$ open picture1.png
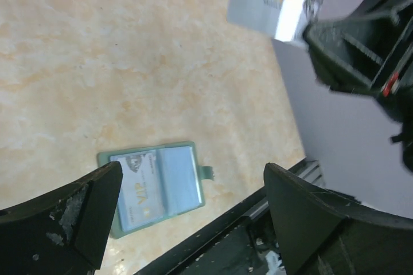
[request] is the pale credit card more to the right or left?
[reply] Left.
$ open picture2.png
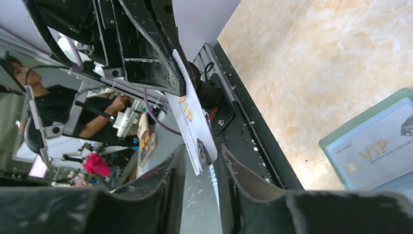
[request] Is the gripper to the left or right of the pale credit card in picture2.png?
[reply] Left.
